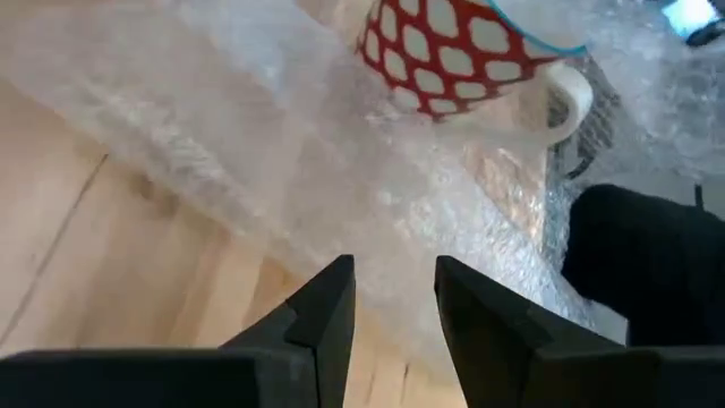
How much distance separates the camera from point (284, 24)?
About 7 inches

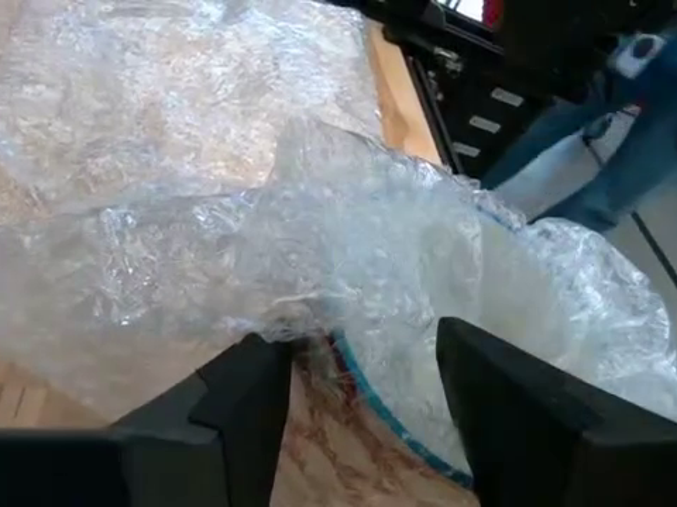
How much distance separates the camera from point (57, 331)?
About 5 inches

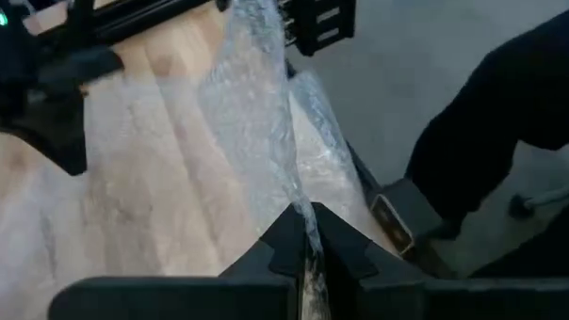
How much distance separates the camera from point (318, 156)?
About 12 inches

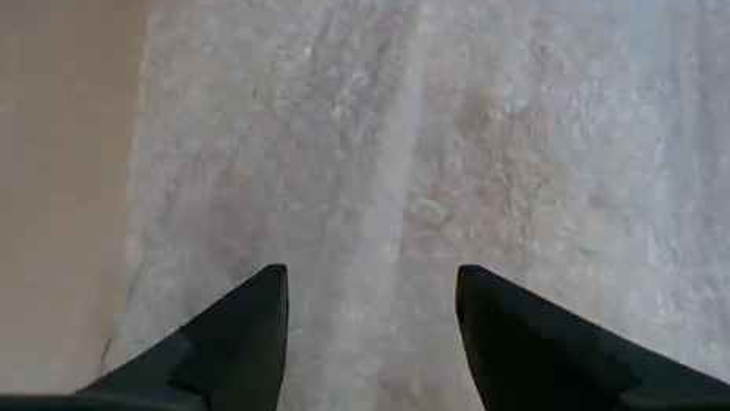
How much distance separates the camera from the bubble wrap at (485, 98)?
About 8 inches

